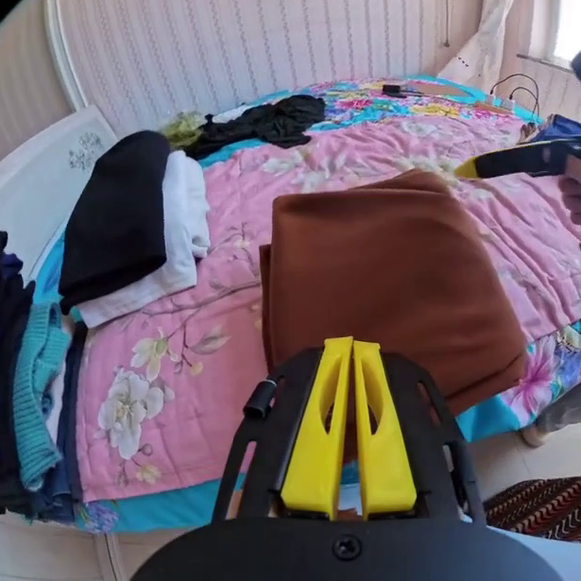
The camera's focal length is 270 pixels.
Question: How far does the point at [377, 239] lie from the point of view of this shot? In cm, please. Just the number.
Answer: 30.3

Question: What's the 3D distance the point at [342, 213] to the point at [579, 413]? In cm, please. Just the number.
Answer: 82.9

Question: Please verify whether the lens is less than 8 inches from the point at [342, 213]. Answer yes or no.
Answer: no

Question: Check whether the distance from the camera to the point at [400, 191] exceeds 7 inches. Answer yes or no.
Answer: yes

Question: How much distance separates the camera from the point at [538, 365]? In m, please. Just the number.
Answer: 0.275

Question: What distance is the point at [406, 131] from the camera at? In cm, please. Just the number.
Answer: 76.8

